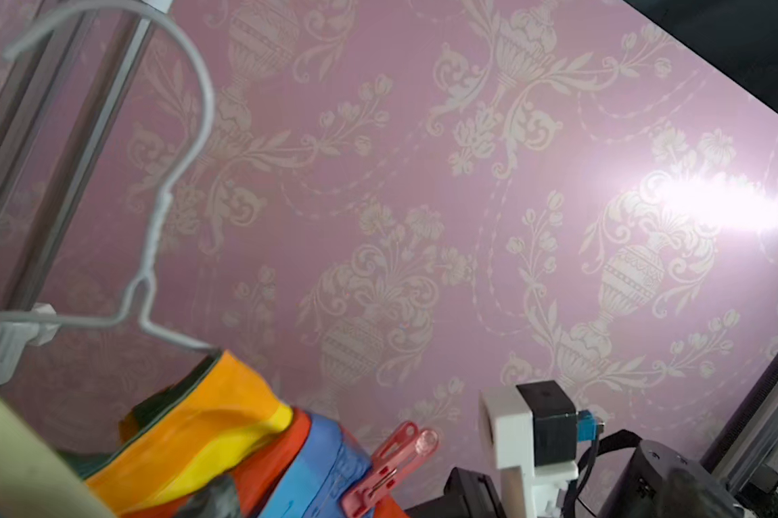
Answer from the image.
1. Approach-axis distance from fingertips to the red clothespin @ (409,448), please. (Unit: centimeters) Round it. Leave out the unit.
11
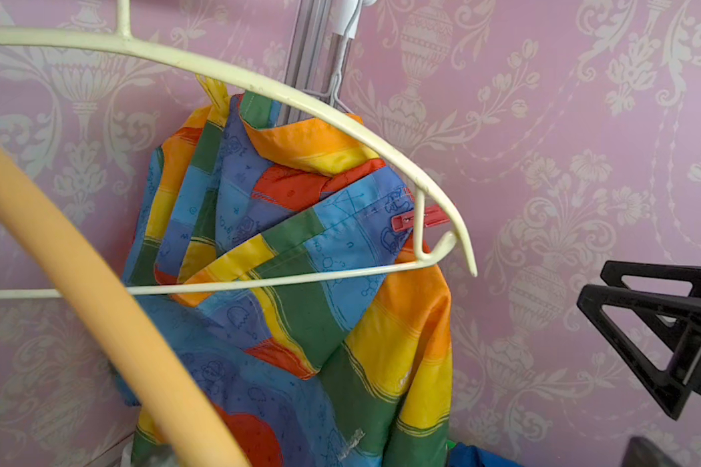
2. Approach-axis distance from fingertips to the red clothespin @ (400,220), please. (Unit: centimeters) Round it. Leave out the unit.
27
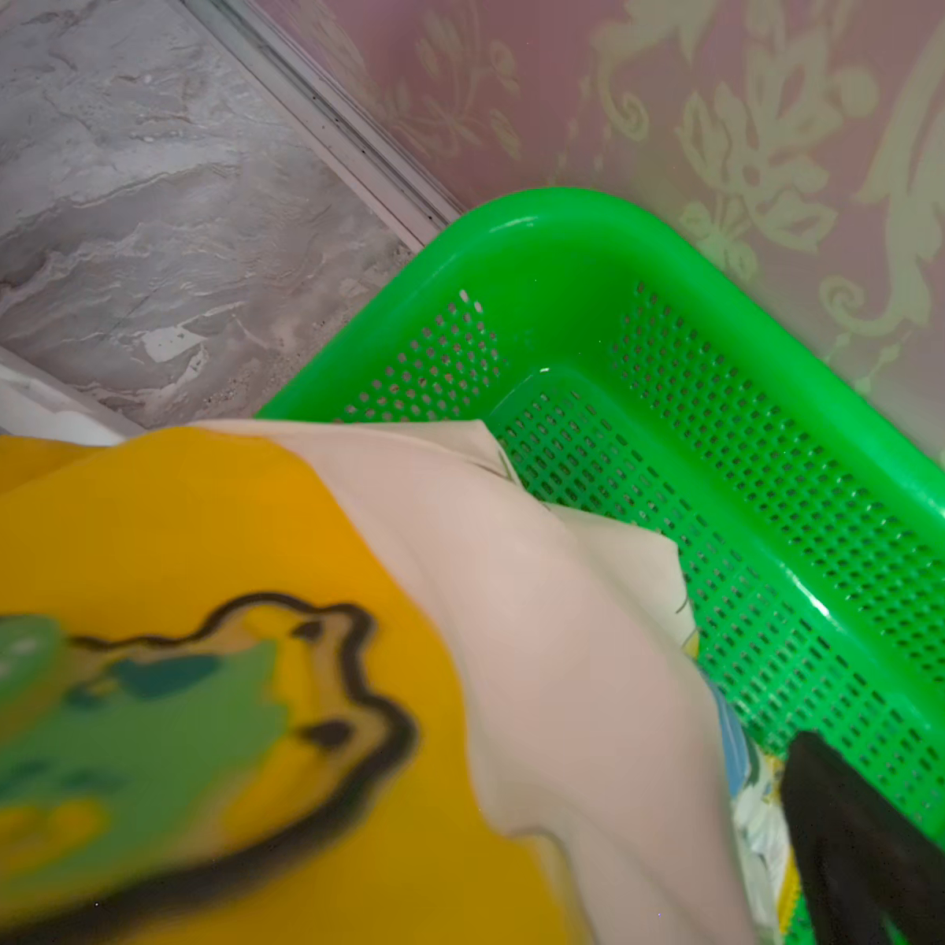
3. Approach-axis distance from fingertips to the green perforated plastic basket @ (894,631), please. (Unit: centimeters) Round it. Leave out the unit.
13
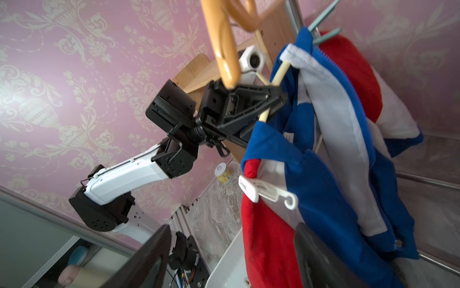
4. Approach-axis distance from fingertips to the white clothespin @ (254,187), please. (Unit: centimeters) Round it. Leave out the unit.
6
